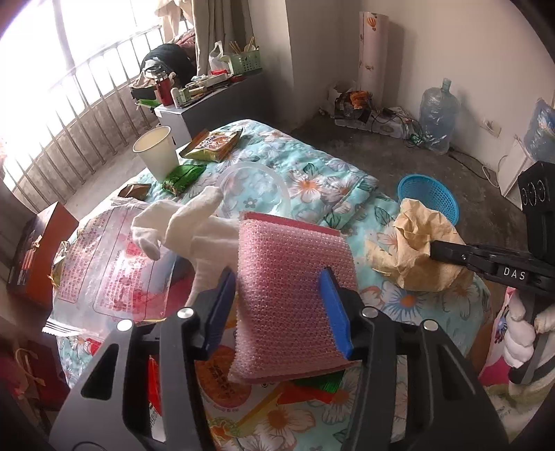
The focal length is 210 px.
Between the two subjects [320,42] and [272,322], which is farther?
[320,42]

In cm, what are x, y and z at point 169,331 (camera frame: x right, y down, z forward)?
(-3.9, 3.9, 6.0)

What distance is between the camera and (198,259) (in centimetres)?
13.5

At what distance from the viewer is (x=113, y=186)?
1.238 metres

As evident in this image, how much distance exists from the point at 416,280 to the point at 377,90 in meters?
1.421

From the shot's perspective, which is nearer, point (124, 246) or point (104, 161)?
point (124, 246)

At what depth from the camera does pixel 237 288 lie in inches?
4.19

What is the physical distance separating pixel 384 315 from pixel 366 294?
0.486 feet

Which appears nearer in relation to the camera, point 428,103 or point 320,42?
point 428,103

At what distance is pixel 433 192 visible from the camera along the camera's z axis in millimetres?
662

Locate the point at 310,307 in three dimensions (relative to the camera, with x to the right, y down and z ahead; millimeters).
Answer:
(17, 46, 107)

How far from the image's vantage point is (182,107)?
0.819 metres

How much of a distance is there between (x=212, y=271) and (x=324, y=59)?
5.070ft

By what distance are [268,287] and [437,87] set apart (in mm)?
1512

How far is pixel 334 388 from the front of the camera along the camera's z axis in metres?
0.107

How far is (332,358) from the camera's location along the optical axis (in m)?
0.102

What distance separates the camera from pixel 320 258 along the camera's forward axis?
121 millimetres
